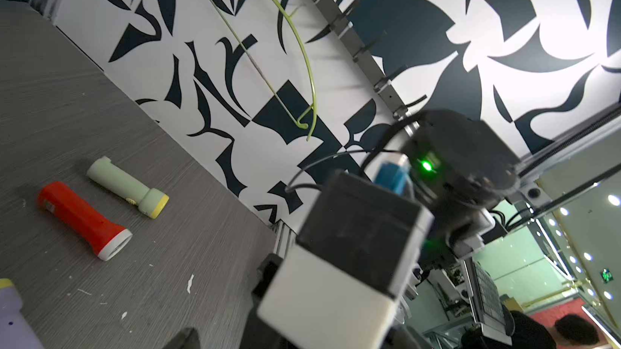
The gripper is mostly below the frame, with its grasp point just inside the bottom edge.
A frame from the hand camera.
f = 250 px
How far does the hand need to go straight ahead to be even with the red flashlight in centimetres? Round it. Roughly 23 centimeters.
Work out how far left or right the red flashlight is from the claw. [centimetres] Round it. 26 centimeters left.
